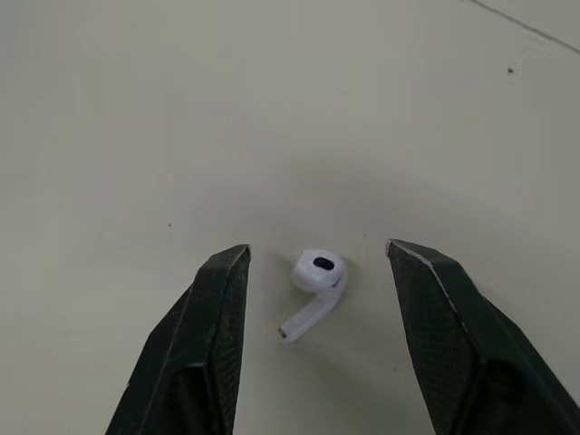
Depth of the white earbud @ (319,269) from the viewer, in cm? The camera is 10.8cm from the white earbud @ (319,269).
Which has the lower depth value, the spot at (453,276) or the spot at (294,273)? That's the spot at (453,276).
Am I right that the spot at (322,334) is closer to the camera than the spot at (240,288), or not? Reply YES or NO. NO
How far are the spot at (240,288) and the spot at (453,276) from each other, in cm? About 4.7cm apart.
